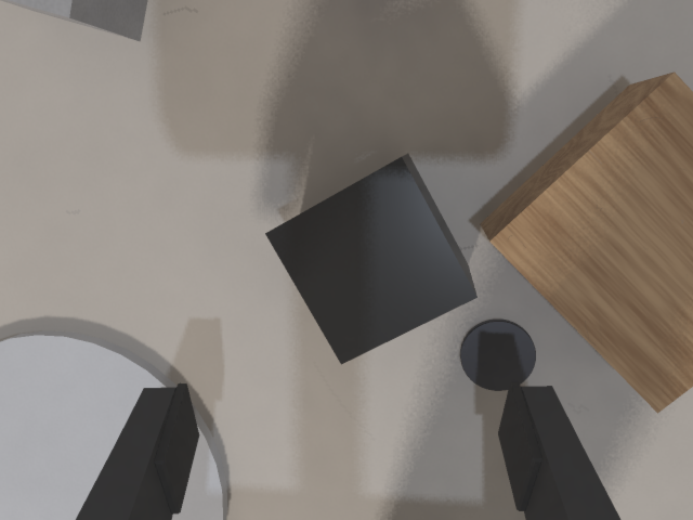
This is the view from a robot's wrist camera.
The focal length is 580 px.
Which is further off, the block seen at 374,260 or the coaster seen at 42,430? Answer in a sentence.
It's the coaster.
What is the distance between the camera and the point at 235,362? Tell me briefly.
About 170 millimetres from the camera.
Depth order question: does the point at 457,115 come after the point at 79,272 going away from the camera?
no
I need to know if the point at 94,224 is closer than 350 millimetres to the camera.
yes
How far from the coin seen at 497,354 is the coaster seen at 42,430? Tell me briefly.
Around 137 millimetres.
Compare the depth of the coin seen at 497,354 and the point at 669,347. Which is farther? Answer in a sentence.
The farther one is the coin seen at 497,354.
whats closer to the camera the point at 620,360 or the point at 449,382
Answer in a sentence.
The point at 620,360 is in front.
